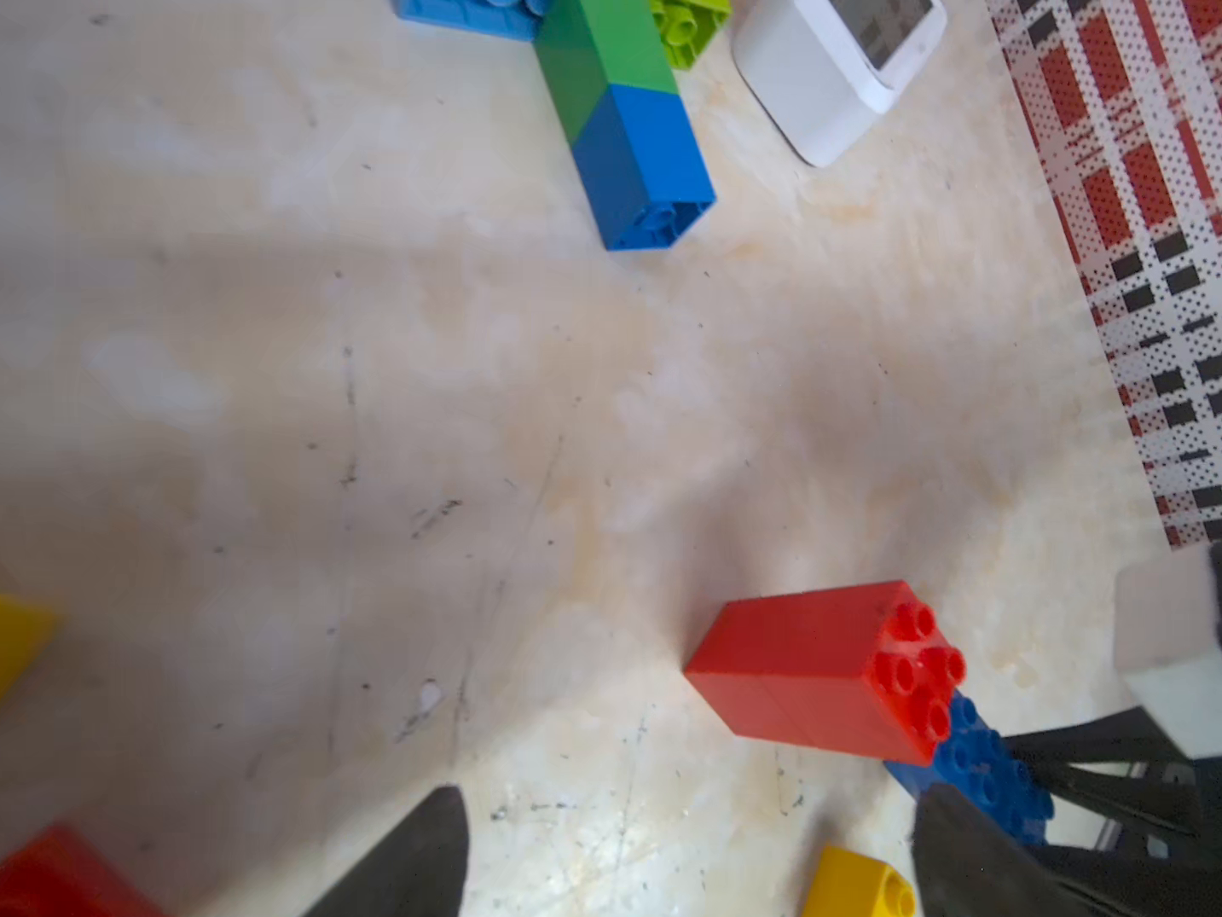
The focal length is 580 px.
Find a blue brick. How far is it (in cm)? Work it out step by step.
Position in the image: (639, 159)
Endpoints: (584, 185), (697, 146)
Apparent size = √((697 - 584)² + (185 - 146)²) = 120 px
Actual size ≈ 4.2 cm
Depth = focal length × actual size / apparent size = 580 × 4.2 / 120 = 20.3 cm
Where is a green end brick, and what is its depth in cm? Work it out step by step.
Position in the image: (599, 48)
Endpoints: (544, 73), (658, 33)
Apparent size = √((658 - 544)² + (73 - 33)²) = 121 px
Actual size ≈ 4.3 cm
Depth = focal length × actual size / apparent size = 580 × 4.3 / 121 = 20.6 cm
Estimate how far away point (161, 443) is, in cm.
12.9
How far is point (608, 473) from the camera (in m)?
0.195
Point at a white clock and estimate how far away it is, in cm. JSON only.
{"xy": [831, 48], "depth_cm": 25.7}
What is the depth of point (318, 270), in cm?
15.5
